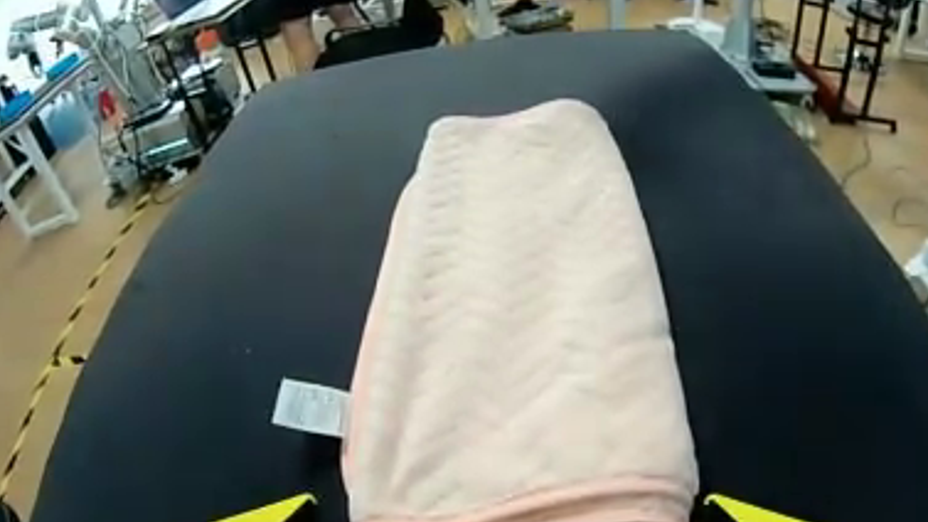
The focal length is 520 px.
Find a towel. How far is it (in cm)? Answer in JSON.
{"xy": [518, 336], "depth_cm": 26.1}
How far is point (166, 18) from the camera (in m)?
1.55
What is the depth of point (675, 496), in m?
0.19
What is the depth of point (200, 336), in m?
0.34
